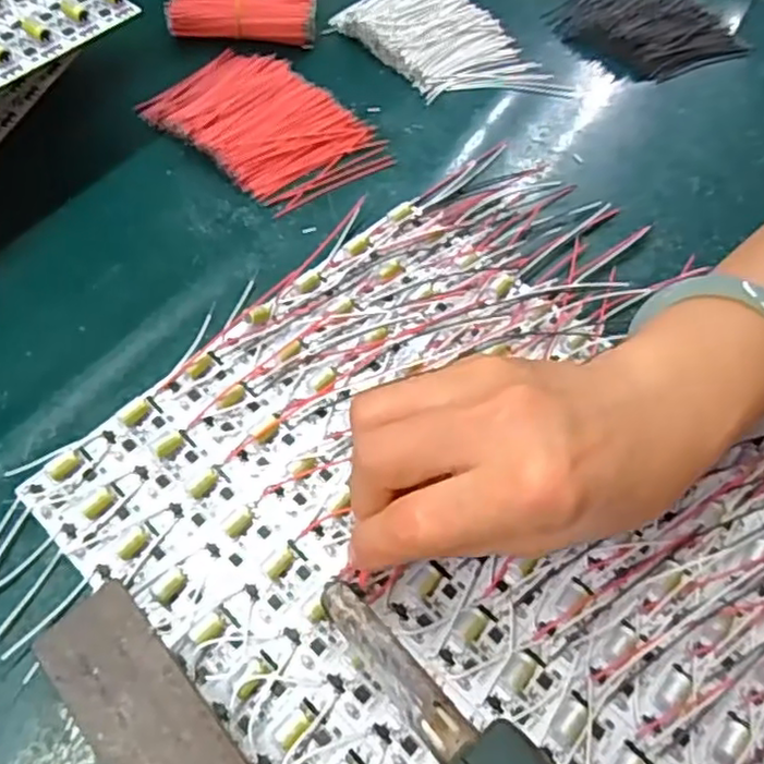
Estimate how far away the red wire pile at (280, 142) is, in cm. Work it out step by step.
Endpoints: (138, 107), (391, 162)
Physical size ≈ 15.1 cm
Size in pixels = √((391 - 138)² + (162 - 107)²) = 259 px
Focal length ≈ 710 px
Distance from the camera = focal length · physical size / size in pixels = 710 · 15.1 / 259 = 41.4 cm
